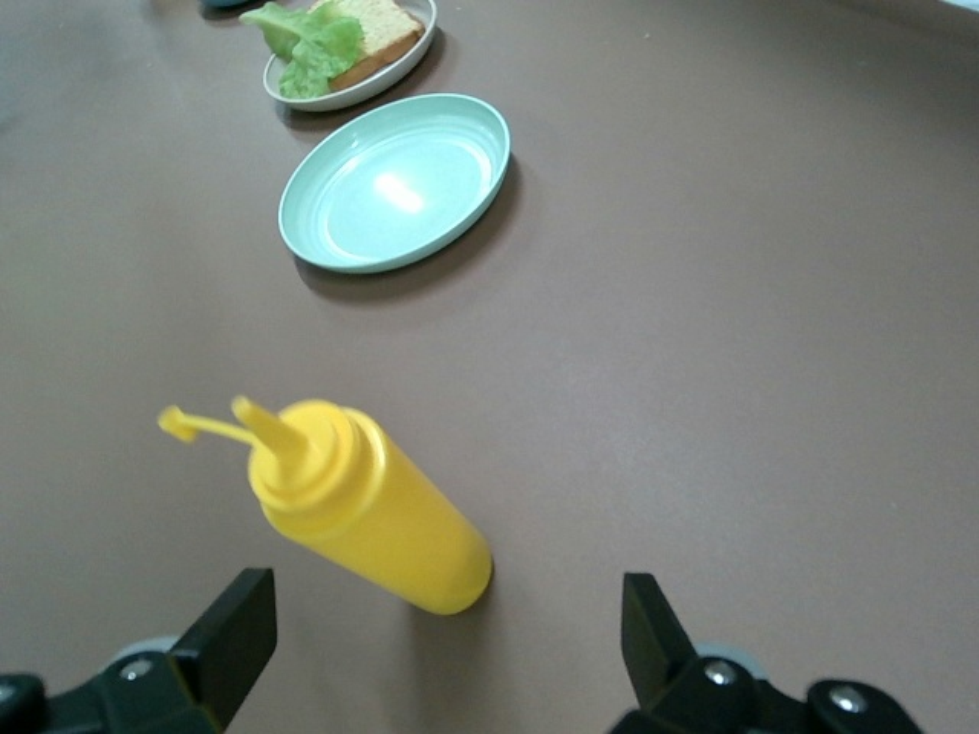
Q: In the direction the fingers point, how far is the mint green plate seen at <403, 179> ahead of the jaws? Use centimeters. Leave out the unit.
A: 35.4
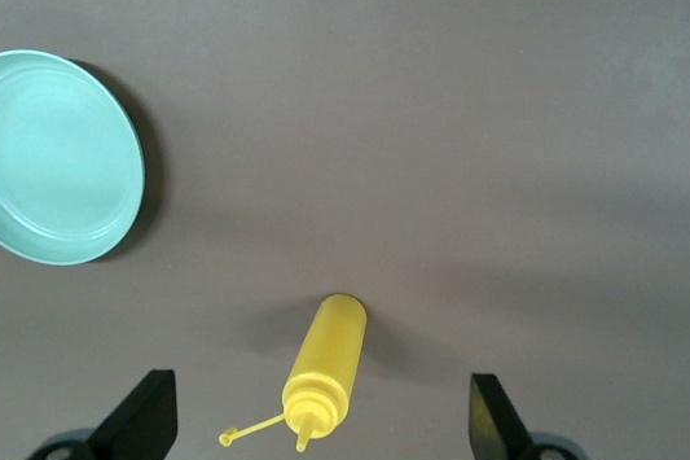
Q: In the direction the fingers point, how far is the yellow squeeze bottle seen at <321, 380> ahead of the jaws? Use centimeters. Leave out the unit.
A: 17.5
